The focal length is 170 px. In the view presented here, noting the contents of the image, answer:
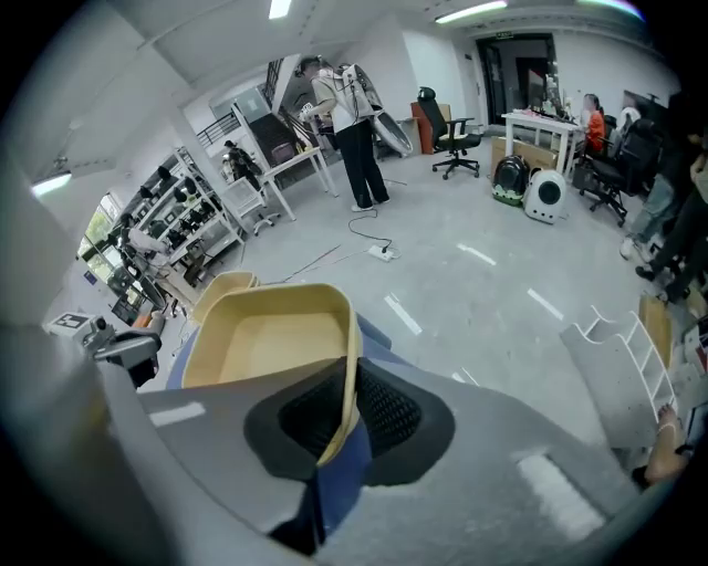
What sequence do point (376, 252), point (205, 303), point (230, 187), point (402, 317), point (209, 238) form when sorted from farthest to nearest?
point (209, 238), point (230, 187), point (376, 252), point (402, 317), point (205, 303)

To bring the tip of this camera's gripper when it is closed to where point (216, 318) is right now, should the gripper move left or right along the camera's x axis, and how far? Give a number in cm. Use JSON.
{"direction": "left", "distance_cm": 13.8}

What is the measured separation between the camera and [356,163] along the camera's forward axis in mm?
1381

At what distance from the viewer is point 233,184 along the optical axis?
182.9 cm

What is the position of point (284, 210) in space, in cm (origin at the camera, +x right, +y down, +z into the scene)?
(-125.8, -122.7, 277.8)

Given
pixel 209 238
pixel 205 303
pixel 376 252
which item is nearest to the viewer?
pixel 205 303

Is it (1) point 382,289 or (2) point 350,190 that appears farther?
(2) point 350,190

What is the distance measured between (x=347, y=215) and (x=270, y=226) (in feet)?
4.846

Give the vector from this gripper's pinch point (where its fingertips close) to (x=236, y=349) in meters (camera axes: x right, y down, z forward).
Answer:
(-0.119, 0.023, 0.043)

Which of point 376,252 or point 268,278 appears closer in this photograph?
point 376,252

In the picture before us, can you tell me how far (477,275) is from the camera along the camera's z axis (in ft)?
2.828

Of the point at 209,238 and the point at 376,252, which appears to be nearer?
the point at 376,252

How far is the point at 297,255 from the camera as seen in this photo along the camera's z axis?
5.362 feet

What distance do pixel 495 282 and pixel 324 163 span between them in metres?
2.296

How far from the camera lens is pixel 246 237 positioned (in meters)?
2.674

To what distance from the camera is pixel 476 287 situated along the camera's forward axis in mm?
822

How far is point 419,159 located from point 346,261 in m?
2.466

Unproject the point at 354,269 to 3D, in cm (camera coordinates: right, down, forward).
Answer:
(-0.3, -7.1, 123.8)

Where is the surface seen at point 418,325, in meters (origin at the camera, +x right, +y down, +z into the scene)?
(0.328, 0.241, 0.818)

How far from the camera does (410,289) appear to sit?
3.194 ft

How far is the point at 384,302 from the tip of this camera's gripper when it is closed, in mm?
895

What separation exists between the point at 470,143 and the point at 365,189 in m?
1.347

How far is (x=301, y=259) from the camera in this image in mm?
1566

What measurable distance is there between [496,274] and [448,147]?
1.626 metres

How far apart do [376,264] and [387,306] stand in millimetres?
356

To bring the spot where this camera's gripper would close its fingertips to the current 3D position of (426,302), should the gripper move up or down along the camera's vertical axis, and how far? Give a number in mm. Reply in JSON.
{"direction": "down", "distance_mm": 77}

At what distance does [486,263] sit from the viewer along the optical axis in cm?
88.4
